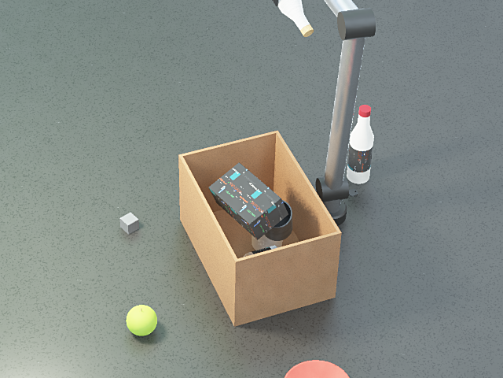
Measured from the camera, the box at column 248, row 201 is 3.11 meters away.
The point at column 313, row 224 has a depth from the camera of 3.19 meters.
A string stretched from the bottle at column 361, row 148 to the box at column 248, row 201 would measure 0.43 meters.
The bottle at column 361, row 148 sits 3.40 meters from the camera.
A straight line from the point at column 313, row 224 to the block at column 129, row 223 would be 0.47 meters long.
